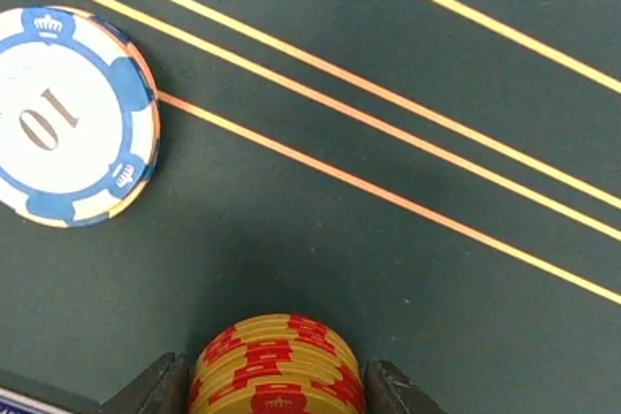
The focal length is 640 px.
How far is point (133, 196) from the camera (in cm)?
12.9
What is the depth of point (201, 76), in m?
0.132
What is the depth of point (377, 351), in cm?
15.6
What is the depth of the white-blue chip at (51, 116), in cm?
12.1
